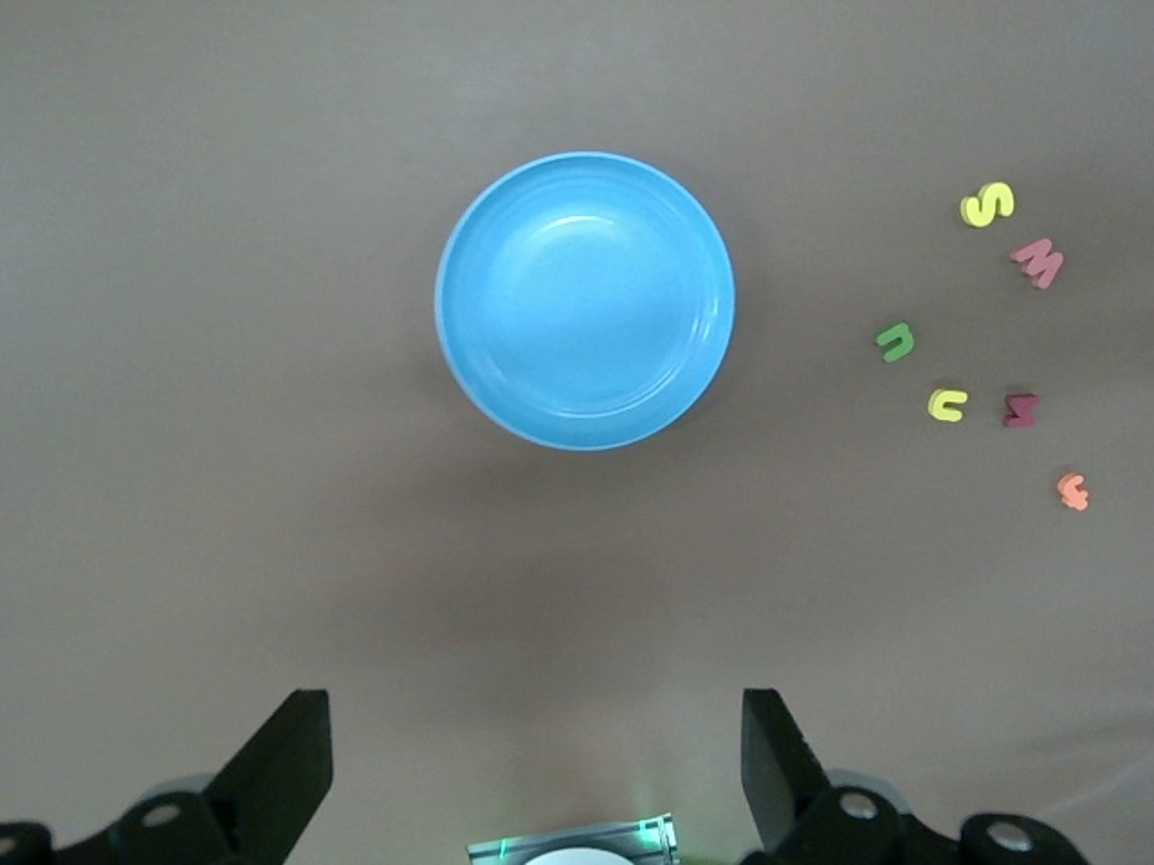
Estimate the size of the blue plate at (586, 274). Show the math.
Actual size ≈ 19.5 cm
Edges: (585, 154), (585, 449)
Apparent size = 449 − 154 = 295 px
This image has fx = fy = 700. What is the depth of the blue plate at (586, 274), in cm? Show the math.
Depth = focal length × actual size ÷ apparent size = 700 × 19.5 ÷ 295 = 46.3 cm
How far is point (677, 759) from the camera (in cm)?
62.3
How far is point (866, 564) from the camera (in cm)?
56.5
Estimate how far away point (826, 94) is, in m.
0.448
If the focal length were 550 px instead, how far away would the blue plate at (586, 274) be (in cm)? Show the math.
Depth = focal length × actual size ÷ apparent size = 550 × 19.5 ÷ 295 = 36.4 cm
